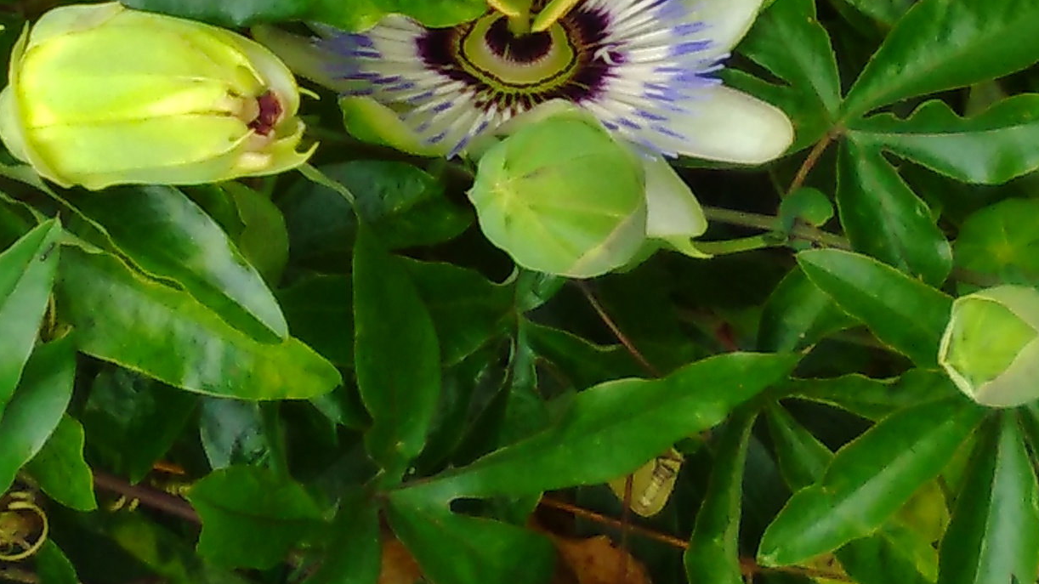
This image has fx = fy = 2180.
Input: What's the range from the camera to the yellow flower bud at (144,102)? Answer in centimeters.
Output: The yellow flower bud at (144,102) sits 29.5 cm from the camera.
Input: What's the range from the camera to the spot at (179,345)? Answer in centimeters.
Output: The spot at (179,345) sits 33.0 cm from the camera.
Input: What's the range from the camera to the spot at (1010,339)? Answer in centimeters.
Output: The spot at (1010,339) sits 33.1 cm from the camera.
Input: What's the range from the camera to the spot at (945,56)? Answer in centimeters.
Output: The spot at (945,56) sits 38.4 cm from the camera.
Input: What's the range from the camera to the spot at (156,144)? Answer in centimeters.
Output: The spot at (156,144) sits 29.4 cm from the camera.
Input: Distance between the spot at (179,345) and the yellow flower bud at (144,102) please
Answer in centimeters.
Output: Going straight from the spot at (179,345) to the yellow flower bud at (144,102) covers 5.2 cm.
